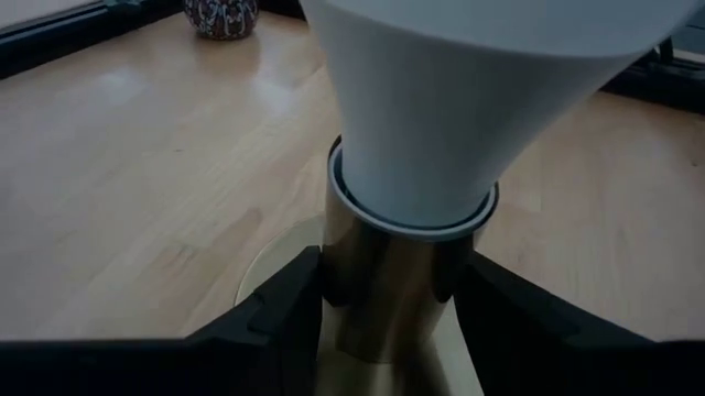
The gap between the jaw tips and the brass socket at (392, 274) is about 0.031 m.
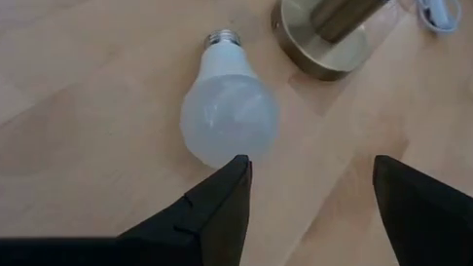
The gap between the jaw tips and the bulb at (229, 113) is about 0.069 m.
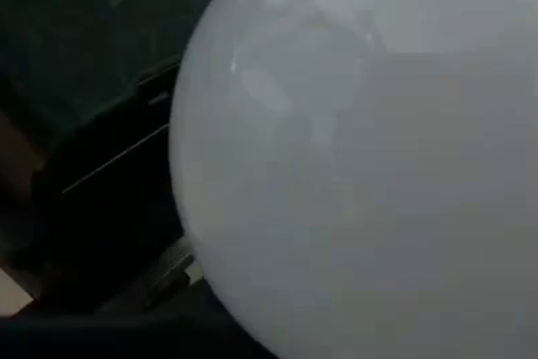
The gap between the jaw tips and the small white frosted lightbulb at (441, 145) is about 0.064 m.
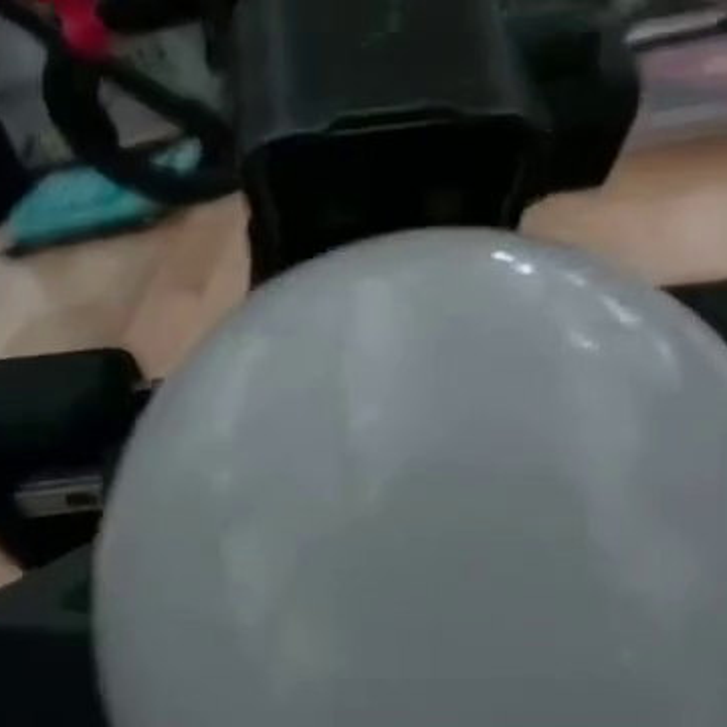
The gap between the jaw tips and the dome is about 0.054 m.
